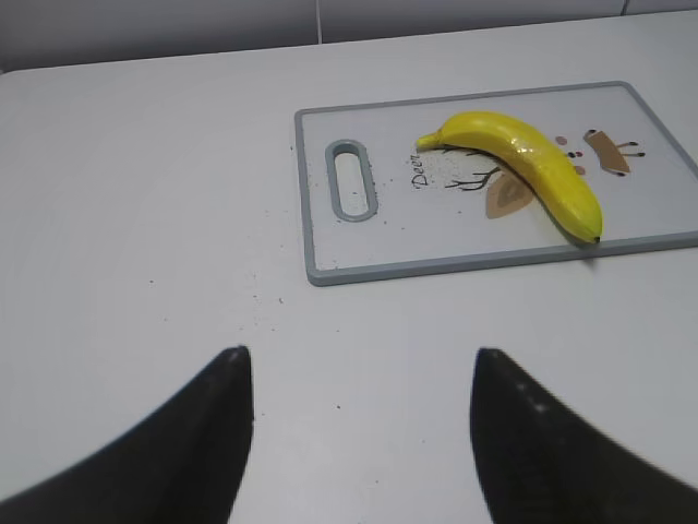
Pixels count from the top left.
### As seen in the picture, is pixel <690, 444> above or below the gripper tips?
below

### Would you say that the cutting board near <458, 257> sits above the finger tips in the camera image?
yes

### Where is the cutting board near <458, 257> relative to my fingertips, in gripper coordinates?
right by 8.2 cm / down by 8.7 cm / forward by 30.2 cm

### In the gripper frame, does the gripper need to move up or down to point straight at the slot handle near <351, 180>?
down

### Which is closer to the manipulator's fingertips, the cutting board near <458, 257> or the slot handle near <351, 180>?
the cutting board

